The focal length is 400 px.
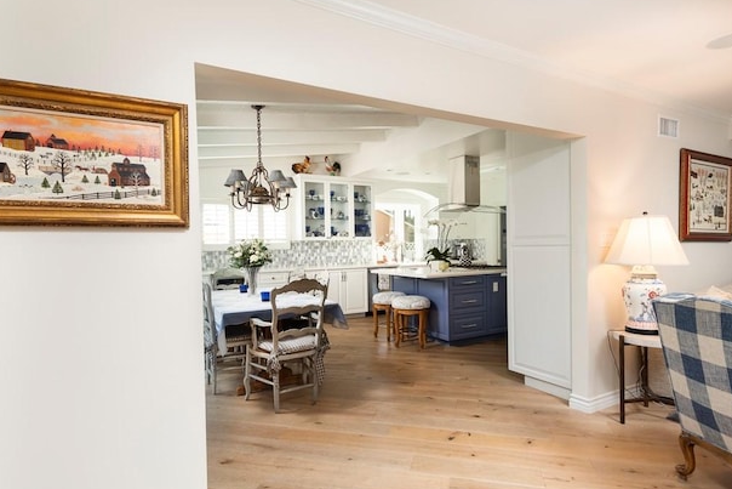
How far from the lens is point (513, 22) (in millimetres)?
2230

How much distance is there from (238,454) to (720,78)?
4340 millimetres

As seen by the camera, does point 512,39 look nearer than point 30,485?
No

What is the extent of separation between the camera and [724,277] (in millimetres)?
3965

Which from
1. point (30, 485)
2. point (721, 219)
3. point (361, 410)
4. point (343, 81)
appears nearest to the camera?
point (30, 485)

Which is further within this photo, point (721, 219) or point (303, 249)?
point (303, 249)

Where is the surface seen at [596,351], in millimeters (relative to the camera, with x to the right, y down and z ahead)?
(1742, 804, 3030)

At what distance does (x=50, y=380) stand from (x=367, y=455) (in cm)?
172

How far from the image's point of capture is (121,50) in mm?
1543

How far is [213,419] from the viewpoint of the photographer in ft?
9.95

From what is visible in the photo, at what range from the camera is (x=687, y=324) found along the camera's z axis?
1.92 metres

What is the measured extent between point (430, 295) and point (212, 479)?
345 cm

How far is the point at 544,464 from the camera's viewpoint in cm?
233

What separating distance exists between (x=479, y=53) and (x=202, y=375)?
2.32 metres

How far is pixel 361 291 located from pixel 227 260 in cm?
227

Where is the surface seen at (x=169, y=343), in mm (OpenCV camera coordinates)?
(-795, 401, 1649)

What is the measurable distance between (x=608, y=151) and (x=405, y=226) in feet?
17.5

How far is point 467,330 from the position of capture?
16.6 ft

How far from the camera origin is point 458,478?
221cm

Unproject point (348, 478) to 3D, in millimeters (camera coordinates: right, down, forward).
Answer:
(-96, 1288, 2240)

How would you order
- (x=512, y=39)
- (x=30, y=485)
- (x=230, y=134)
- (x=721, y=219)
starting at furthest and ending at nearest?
(x=230, y=134)
(x=721, y=219)
(x=512, y=39)
(x=30, y=485)

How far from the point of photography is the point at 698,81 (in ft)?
10.1

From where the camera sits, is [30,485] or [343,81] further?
[343,81]
